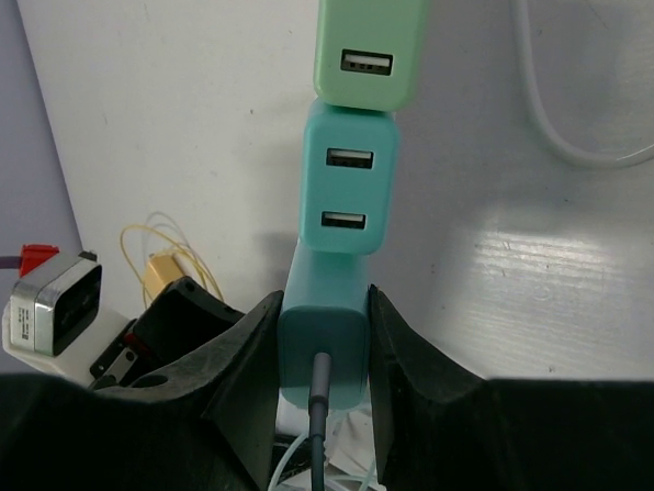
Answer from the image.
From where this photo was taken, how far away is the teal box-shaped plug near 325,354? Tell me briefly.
9 centimetres.
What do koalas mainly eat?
Eucalyptus leaves
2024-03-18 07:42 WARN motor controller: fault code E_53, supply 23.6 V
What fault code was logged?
The logged fault code was E_53.
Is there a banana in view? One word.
No
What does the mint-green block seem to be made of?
It seems to be made of plastic.
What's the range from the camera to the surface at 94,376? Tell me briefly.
Looks like 24 centimetres.
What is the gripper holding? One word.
Charger
